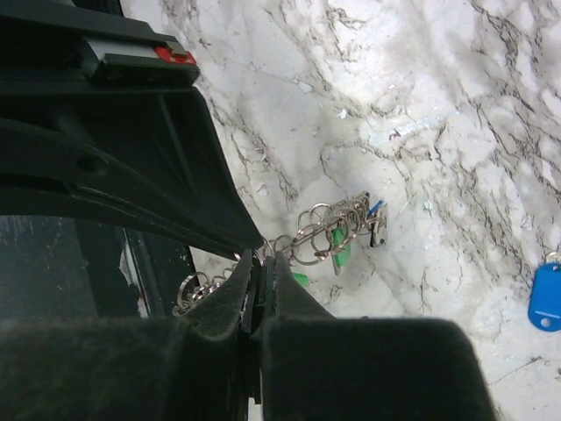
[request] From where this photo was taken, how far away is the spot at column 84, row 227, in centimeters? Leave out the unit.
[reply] 37
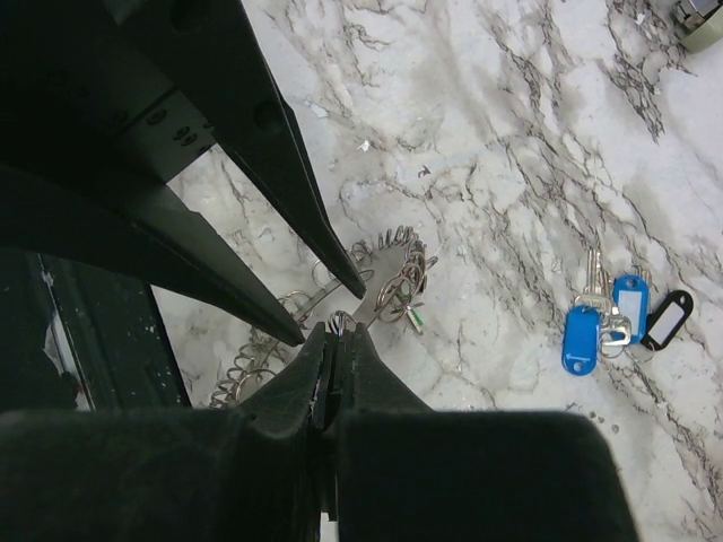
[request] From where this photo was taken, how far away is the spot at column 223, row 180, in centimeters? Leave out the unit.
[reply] 31
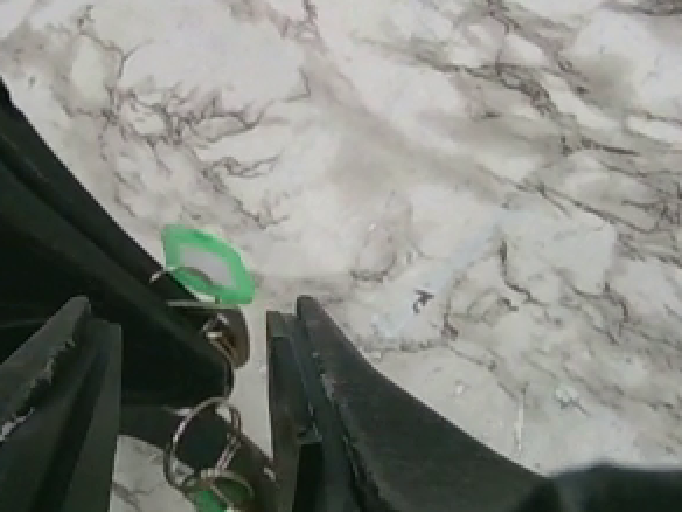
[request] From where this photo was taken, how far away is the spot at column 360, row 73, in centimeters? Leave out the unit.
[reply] 41
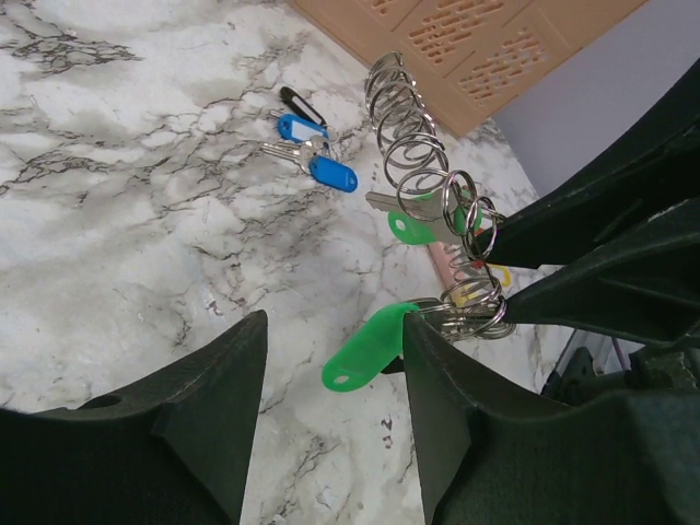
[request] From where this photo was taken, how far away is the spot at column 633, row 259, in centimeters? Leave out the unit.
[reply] 15
